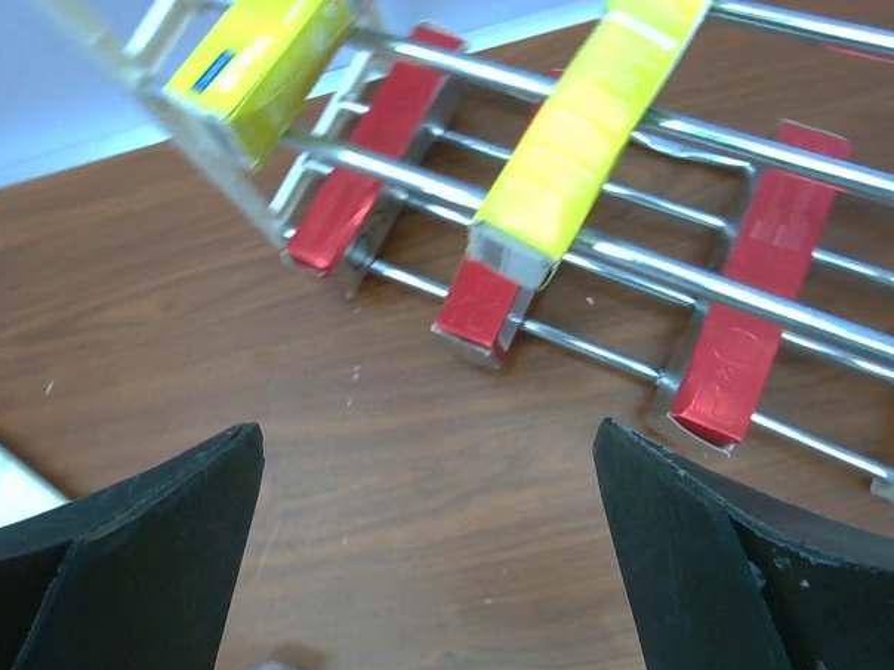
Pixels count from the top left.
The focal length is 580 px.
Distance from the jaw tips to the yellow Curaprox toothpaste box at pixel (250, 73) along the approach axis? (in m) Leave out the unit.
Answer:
0.149
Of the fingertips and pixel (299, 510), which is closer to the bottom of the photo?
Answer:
pixel (299, 510)
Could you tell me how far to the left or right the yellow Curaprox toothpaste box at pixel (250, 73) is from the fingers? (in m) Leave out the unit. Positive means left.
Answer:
0.070
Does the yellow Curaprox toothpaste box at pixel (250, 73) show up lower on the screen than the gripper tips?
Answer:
no
